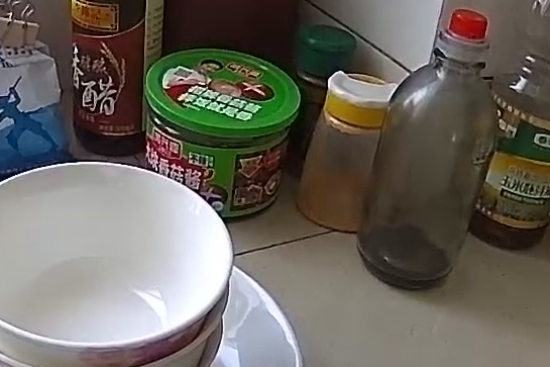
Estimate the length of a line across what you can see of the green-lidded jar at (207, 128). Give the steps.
Real span ≈ 9.3 cm
Opposite edges: (147, 113), (285, 148)
Span in the image = √((285 - 147)² + (148 - 113)²) = 142 px
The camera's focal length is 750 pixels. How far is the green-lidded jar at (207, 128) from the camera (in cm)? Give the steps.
Depth = focal length · real span / span in the image = 750 · 9.3 / 142 = 49.1 cm
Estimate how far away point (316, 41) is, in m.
0.49
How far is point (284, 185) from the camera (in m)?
0.54
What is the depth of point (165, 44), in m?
0.53
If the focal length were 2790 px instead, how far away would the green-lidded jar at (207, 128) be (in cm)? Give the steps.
Depth = focal length · real span / span in the image = 2790 · 9.3 / 142 = 182.7 cm
